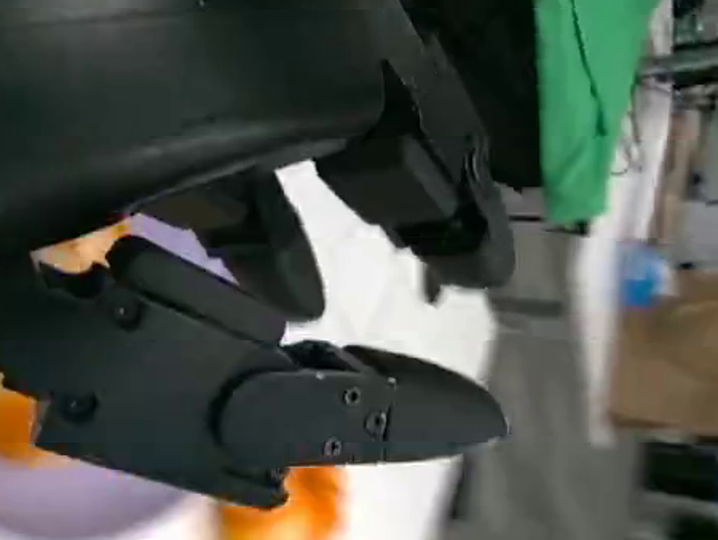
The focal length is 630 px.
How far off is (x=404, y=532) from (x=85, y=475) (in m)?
0.39

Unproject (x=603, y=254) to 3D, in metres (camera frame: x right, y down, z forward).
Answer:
(0.435, -0.027, 1.095)

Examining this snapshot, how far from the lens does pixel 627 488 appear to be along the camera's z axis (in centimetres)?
446.1

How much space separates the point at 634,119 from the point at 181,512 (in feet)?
3.70

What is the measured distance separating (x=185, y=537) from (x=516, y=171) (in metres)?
0.60

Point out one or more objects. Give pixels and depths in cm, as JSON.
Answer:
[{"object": "plate", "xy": [53, 505], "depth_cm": 27.3}]

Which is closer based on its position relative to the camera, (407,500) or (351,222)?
(351,222)

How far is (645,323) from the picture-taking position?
51.11 inches

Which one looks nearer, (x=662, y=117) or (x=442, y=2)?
(x=442, y=2)

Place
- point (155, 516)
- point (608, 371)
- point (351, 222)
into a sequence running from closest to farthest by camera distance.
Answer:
point (155, 516) → point (351, 222) → point (608, 371)

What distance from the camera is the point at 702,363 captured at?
48.24 inches

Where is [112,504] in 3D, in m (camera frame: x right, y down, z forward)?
(-0.115, 0.110, 0.296)

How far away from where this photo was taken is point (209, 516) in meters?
0.37

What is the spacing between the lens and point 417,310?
0.59m

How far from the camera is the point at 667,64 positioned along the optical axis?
117.6 cm

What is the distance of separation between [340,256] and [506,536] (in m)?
2.43

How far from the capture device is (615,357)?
4.303ft

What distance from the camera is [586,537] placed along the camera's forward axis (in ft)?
11.85
